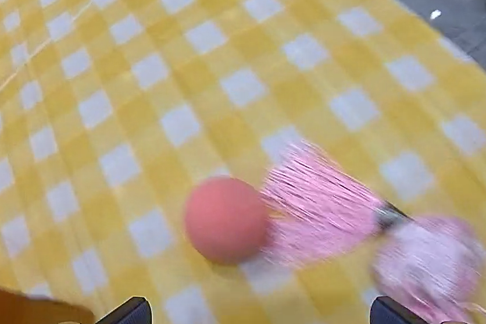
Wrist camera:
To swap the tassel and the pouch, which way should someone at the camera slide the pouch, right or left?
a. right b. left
b
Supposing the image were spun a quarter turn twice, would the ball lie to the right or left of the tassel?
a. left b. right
b
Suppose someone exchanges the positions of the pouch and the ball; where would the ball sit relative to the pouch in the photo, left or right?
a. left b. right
b
